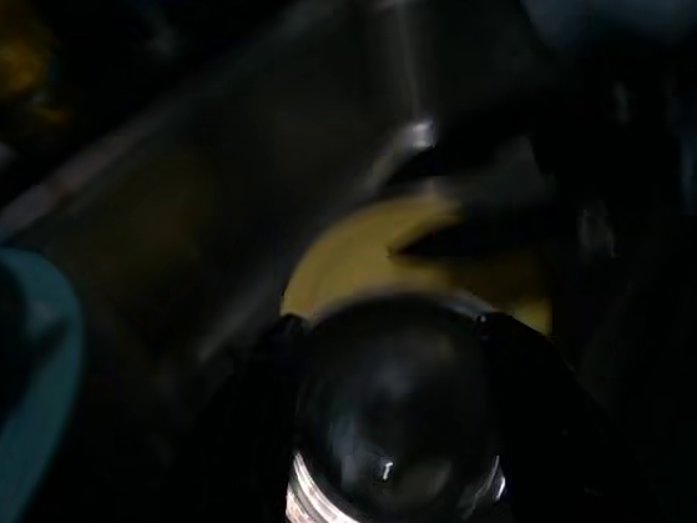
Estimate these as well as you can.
The point at (278,511): less than 10 centimeters from camera? Yes or no?
yes
In the actual world, the point at (51,55) is how far from the point at (360,205)? Tell me briefly.
About 29.2 centimeters apart.
From the camera, how far is the point at (266,297)? Answer in a sentence.
That's 45.1 centimeters.
Which is closer to the camera if you compare the point at (177,386) and the point at (259,287)? Tell me briefly.
Should be the point at (177,386).
Distance of the point at (51,55) from the lens? Tell me briefly.
About 41.3 centimeters.
What is the distance between the camera and the point at (28,121)? Tell me briefly.
40.2 centimeters from the camera.
Work out how far the point at (266,297) is from the point at (177,386). Tell me briefly.
About 11.4 centimeters, straight-line.
What distance separates the point at (360,205) from the camera? Answer in a sentence.
I'd say 51.5 centimeters.
